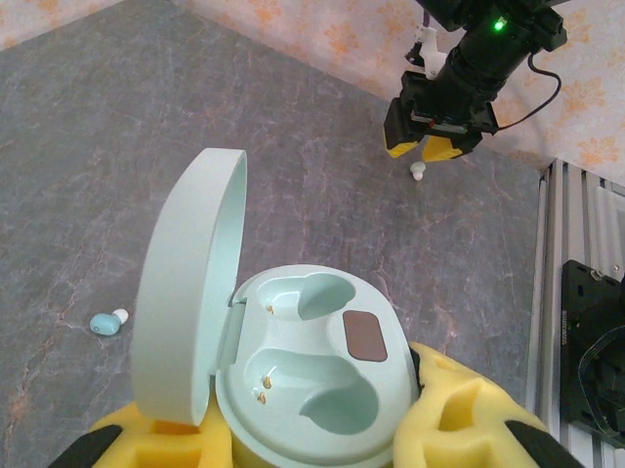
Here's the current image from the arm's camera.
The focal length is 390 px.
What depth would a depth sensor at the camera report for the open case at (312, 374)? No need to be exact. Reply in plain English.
The estimated depth of the open case at (312, 374) from the camera is 77 mm.
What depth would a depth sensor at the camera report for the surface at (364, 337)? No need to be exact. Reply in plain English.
The estimated depth of the surface at (364, 337) from the camera is 82 mm.
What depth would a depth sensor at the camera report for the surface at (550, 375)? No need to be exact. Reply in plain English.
The estimated depth of the surface at (550, 375) from the camera is 369 mm.
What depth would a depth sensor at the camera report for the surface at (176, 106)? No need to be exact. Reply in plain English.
The estimated depth of the surface at (176, 106) from the camera is 485 mm.
